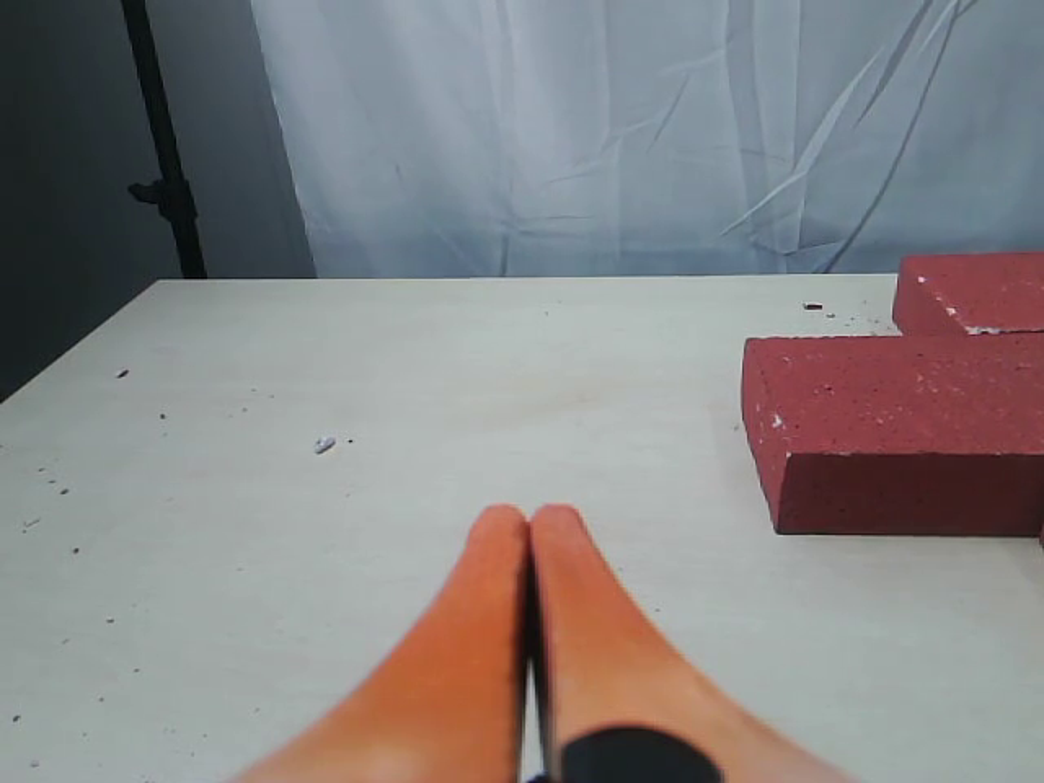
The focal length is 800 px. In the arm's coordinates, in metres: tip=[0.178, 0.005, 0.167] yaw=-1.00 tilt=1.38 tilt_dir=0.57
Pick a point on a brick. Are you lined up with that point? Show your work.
Brick: at (893, 436)
Spot straight below the gripper: below the image
Error right in the image ≈ 0.180 m
Error up in the image ≈ 0.228 m
Image right, in the arm's axes = (cos(yaw), sin(yaw)) = (cos(-1.00), sin(-1.00)) = (0.540, -0.841)
Image up, in the arm's axes = (-sin(yaw), cos(yaw)) = (0.841, 0.540)
Move = error right × image right + error up × image up = 0.180 × (0.540, -0.841) + 0.228 × (0.841, 0.540) = (0.289, -0.028) m
Goal = tip + move = (0.178, 0.005) + (0.289, -0.028) = (0.467, -0.023) m
Length of the move = √(0.289² + (-0.028)²) = 0.290 m
Lined up (within 0.02 m)? 0.290 ≥ 0.02, so no
